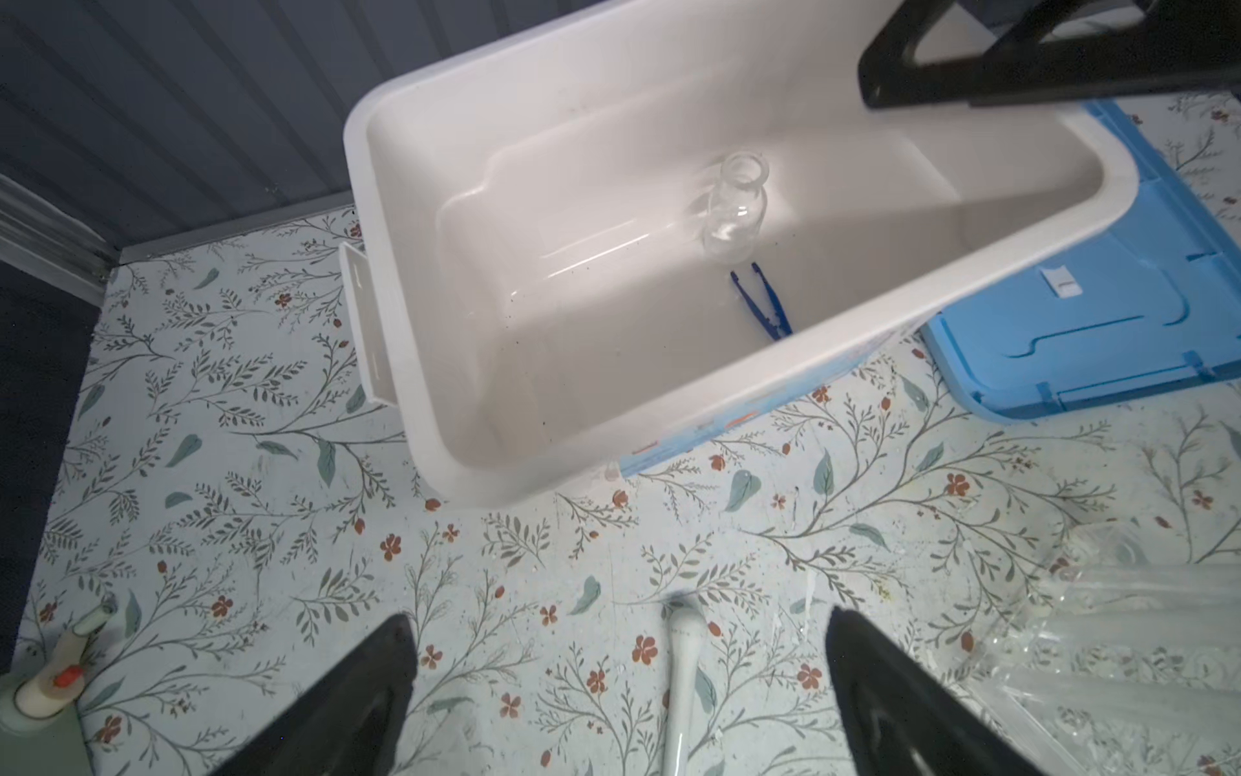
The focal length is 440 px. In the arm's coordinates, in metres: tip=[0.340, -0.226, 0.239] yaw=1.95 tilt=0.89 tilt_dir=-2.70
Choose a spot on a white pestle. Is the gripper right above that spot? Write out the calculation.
White pestle: pixel (687, 626)
Going straight down, the gripper lands at: (641, 612)
Offset right in the image ~ 0.028 m
Offset up in the image ~ -0.007 m
Image right, in the arm's axes = (cos(yaw), sin(yaw)) = (cos(1.95), sin(1.95)) = (-0.370, 0.929)
Image up, in the arm's axes = (-sin(yaw), cos(yaw)) = (-0.929, -0.370)
Move = offset right * image right + offset up * image up = 0.028 * (-0.370, 0.929) + (-0.007) * (-0.929, -0.370) = (-0.004, 0.029) m
Goal = tip + move = (0.340, -0.226) + (-0.004, 0.029) = (0.336, -0.197) m
Distance to move = sqrt((-0.004)**2 + 0.029**2) = 0.029 m
Lined up (within 0.02 m)? 0.029 >= 0.02, so no
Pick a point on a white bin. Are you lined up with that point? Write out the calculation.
White bin: pixel (558, 341)
Going straight down, the gripper lands at: (641, 612)
Offset right in the image ~ -0.065 m
Offset up in the image ~ 0.195 m
Image right, in the arm's axes = (cos(yaw), sin(yaw)) = (cos(1.95), sin(1.95)) = (-0.370, 0.929)
Image up, in the arm's axes = (-sin(yaw), cos(yaw)) = (-0.929, -0.370)
Move = offset right * image right + offset up * image up = -0.065 * (-0.370, 0.929) + 0.195 * (-0.929, -0.370) = (-0.157, -0.133) m
Goal = tip + move = (0.340, -0.226) + (-0.157, -0.133) = (0.183, -0.359) m
Distance to move = sqrt((-0.157)**2 + (-0.133)**2) = 0.206 m
Lined up (within 0.02 m)? 0.206 >= 0.02, so no
